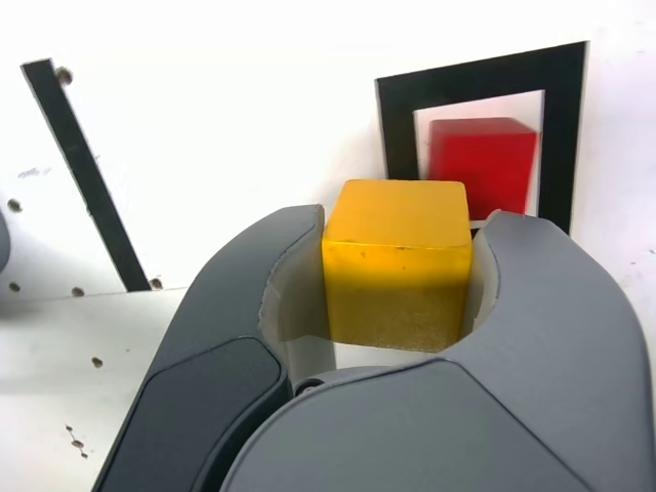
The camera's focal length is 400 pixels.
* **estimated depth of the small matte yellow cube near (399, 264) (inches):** 4.0
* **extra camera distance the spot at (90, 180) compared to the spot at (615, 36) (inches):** 2.6
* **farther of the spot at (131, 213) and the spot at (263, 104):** spot at (131, 213)
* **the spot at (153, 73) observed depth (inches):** 8.4
